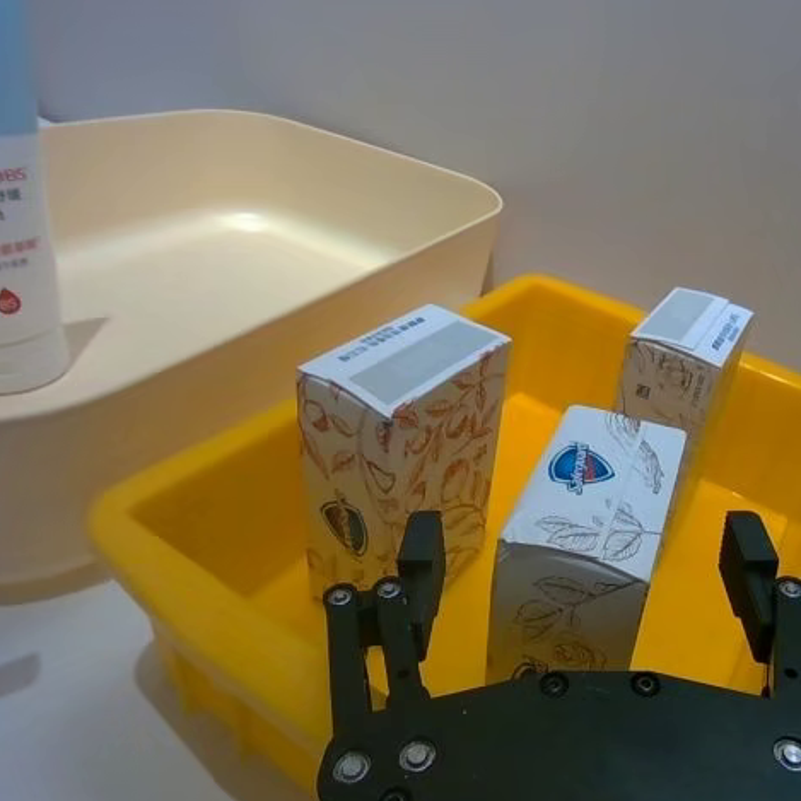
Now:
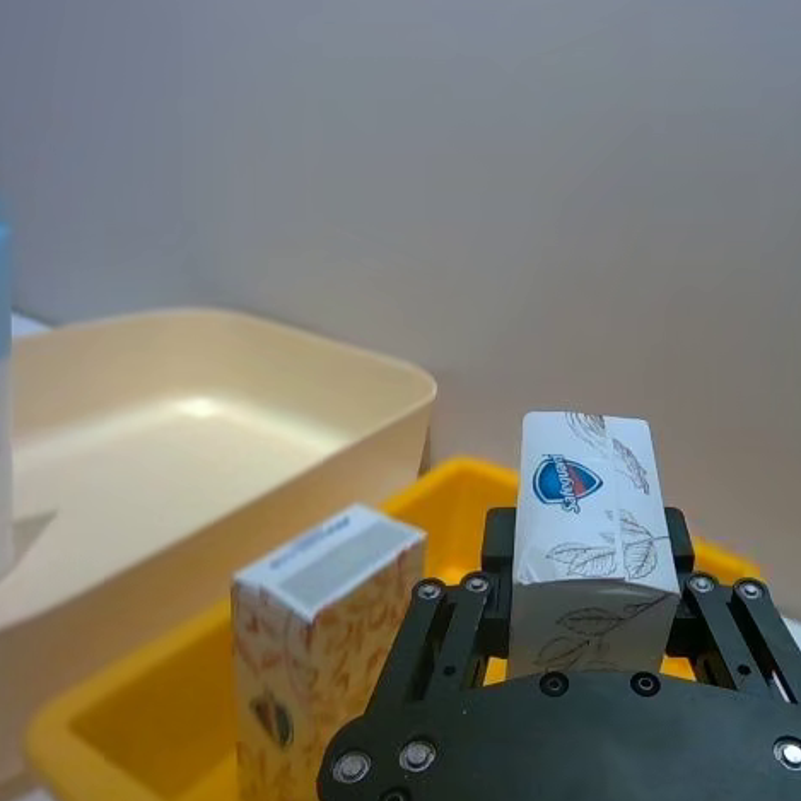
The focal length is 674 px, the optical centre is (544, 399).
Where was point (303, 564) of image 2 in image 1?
[375, 359]
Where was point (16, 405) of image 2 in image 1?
[52, 205]
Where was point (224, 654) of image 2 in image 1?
[289, 458]
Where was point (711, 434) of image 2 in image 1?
out of view
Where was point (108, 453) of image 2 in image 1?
[153, 263]
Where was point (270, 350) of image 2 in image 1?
[317, 159]
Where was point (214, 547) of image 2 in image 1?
[272, 349]
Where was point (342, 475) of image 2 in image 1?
[403, 287]
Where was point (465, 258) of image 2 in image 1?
[539, 47]
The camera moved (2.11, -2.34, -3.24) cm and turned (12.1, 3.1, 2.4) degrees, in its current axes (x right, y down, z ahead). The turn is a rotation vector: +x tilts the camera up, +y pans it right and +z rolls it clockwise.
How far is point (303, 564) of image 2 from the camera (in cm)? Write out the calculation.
Same point in image 1: (375, 359)
Lens distortion: small
Without the rotation = (375, 359) rotated by (-12.1, -3.1, -2.4) degrees = (335, 511)
Shift in y = 511 - 564 = -53 px
Pixels from centre = 511 - 399 = 112 px
Depth = (focal length * move down - pixels from centre * move ahead) / shift = (674 * (-2.34) - 112 * (-3.24)) / (-53) = (-1577.16 - (-362.88)) / (-53) = -1214.28 / (-53) = 22.9 cm
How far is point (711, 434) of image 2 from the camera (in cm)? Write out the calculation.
Same point in image 1: out of view, so can't triangulate
Estimated depth ~ 41.2 cm
